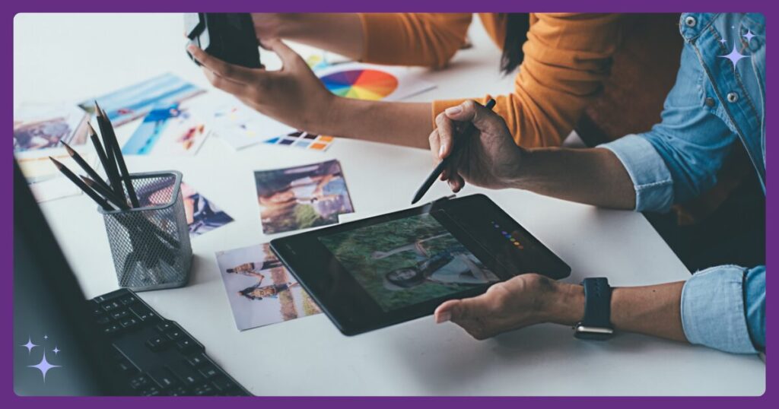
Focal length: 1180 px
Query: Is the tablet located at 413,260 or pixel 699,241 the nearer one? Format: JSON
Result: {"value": "tablet located at 413,260"}
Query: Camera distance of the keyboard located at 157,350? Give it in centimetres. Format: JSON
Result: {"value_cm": 110.4}
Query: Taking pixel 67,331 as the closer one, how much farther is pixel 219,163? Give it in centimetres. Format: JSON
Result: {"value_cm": 45.4}
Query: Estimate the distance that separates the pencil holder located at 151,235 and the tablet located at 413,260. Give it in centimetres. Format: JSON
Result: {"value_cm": 26.1}
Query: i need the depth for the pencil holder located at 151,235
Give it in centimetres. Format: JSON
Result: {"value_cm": 117.2}
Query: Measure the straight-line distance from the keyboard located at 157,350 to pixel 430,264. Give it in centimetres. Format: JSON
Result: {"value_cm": 27.0}
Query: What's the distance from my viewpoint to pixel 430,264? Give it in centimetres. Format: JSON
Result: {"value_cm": 113.5}
